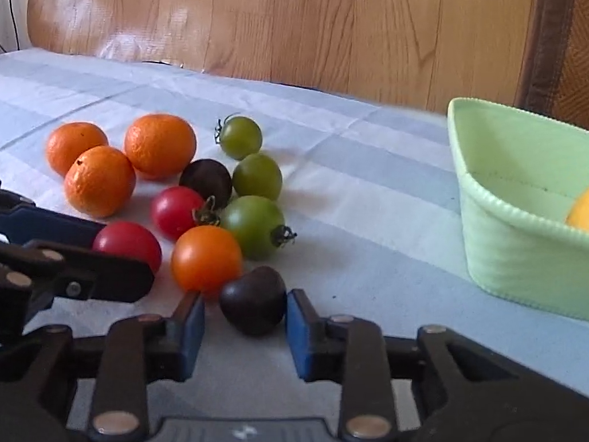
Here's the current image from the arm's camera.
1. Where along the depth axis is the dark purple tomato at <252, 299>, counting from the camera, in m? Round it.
0.15 m.
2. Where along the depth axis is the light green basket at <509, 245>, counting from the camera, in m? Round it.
0.15 m.
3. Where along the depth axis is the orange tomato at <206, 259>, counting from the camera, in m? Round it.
0.17 m.
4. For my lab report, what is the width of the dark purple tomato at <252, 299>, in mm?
25 mm.
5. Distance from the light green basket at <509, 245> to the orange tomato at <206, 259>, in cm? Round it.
12 cm.
